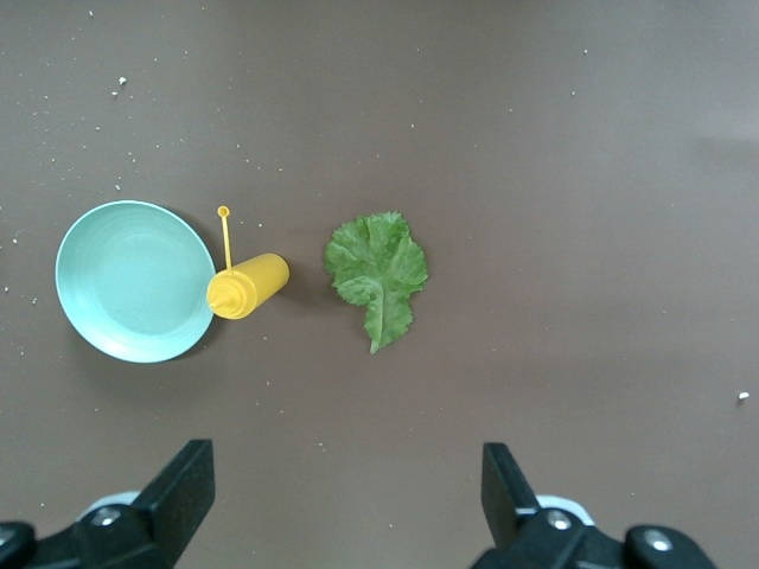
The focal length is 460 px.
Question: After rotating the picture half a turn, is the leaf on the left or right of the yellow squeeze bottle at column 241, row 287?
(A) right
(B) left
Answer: B

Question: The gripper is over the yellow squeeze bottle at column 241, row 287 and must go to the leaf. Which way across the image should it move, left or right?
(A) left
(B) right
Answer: B

